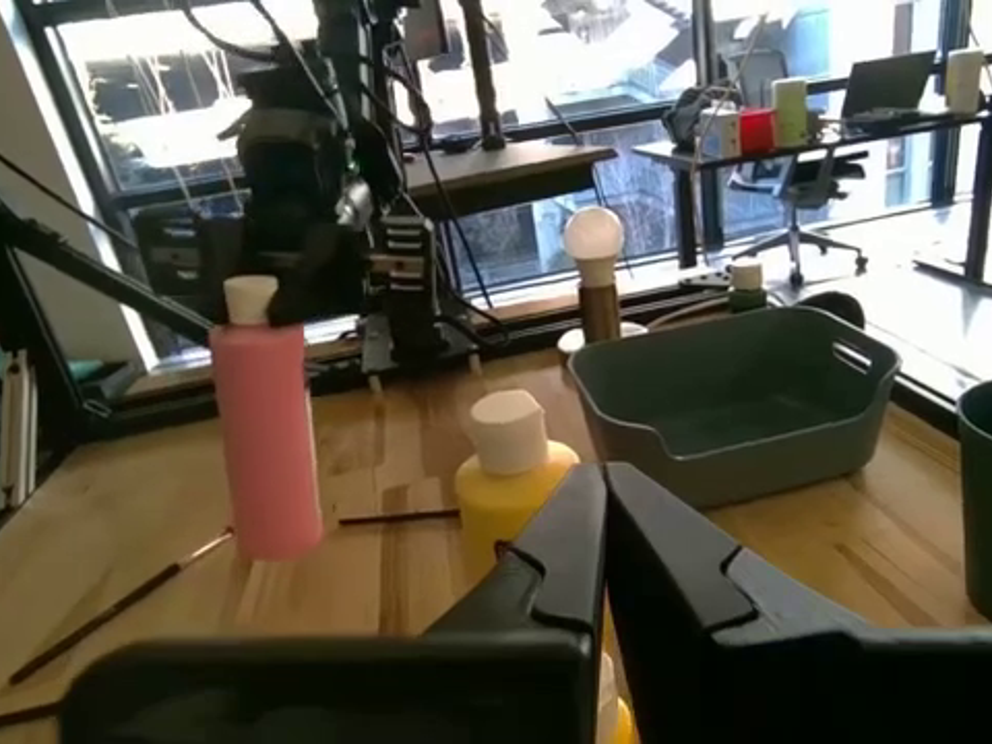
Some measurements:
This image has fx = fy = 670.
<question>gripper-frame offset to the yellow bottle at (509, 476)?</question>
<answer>left by 2.5 centimetres, then down by 6.8 centimetres, then forward by 12.2 centimetres</answer>
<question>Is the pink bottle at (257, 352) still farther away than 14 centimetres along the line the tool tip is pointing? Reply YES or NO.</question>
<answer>YES</answer>
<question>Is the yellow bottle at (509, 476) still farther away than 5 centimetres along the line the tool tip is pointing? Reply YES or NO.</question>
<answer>YES</answer>
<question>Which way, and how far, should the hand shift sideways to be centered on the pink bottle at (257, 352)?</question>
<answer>left by 16.8 centimetres</answer>
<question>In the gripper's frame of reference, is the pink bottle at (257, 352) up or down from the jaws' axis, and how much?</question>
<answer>down by 6.1 centimetres</answer>
